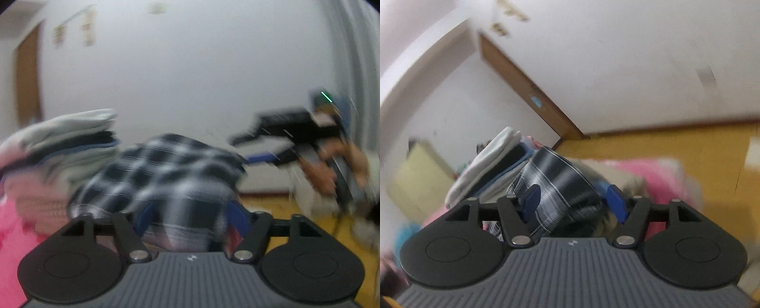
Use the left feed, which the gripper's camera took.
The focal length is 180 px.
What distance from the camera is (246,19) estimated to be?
799mm

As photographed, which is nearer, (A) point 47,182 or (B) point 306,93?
(A) point 47,182

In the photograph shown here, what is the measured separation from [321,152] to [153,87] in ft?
3.62

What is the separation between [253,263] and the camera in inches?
2.19

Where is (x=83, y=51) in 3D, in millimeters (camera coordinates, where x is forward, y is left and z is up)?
(1062, 912, 934)

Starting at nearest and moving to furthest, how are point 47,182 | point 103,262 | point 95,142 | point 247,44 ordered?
point 103,262 < point 47,182 < point 95,142 < point 247,44

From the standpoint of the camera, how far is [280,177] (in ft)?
3.72

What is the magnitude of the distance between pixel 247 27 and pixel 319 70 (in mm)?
544

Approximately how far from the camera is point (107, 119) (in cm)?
34.3

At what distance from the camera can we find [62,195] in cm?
21.0

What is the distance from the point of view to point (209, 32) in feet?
2.90

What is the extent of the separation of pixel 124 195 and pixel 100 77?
1.31 meters

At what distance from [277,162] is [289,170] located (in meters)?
1.00

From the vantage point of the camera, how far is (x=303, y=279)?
0.132 feet

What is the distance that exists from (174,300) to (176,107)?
1.15 meters

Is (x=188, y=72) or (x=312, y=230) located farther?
(x=188, y=72)

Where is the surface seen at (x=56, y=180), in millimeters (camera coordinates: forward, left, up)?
(206, 202, -28)

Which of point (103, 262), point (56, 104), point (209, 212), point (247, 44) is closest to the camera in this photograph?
point (103, 262)

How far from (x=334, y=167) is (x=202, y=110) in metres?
0.97

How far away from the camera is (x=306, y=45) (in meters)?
0.77

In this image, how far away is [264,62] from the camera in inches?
35.28

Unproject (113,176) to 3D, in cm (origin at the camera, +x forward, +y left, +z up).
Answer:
(24.9, 11.9, -2.2)

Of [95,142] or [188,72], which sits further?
[188,72]
